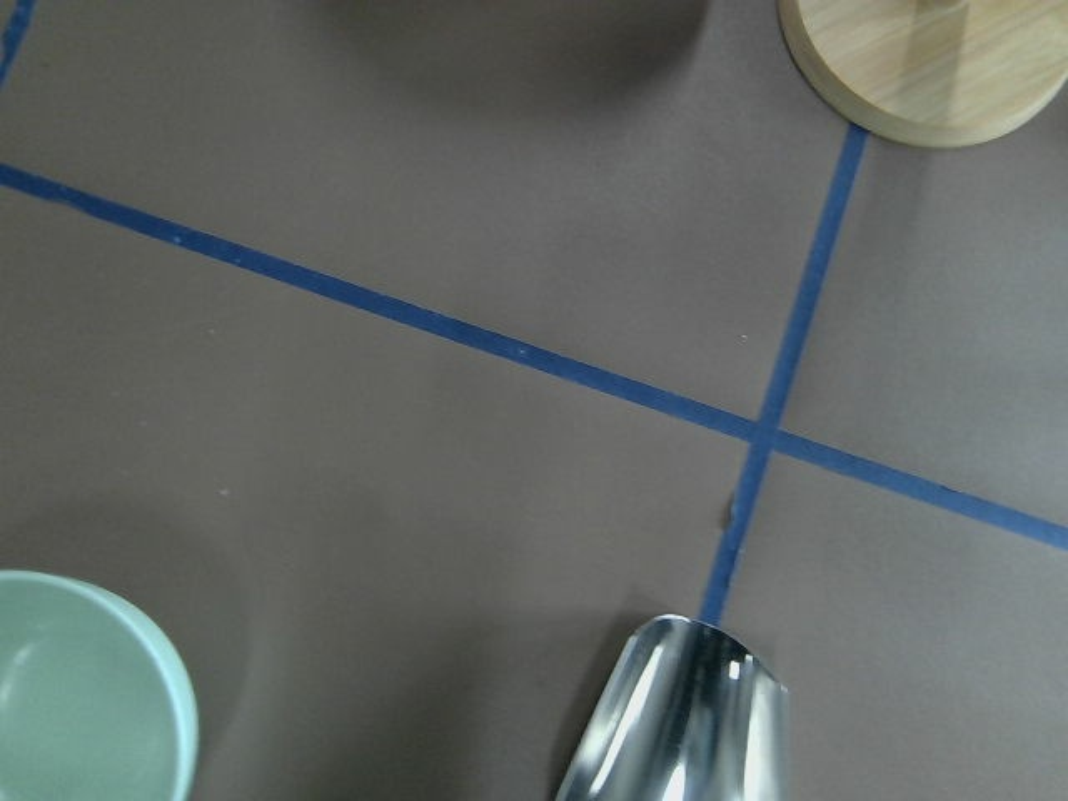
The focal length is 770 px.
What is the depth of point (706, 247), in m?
0.364
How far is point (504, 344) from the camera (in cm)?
35.9
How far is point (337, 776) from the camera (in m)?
0.338
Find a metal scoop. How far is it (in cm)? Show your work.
Pixel: (688, 725)
Edge pixels: (596, 708), (786, 708)
Size in pixels = 786 - 596 = 190 px
Real size ≈ 8.5 cm
Distance from the camera = focal length · real size / size in pixels = 770 · 8.5 / 190 = 34.4 cm
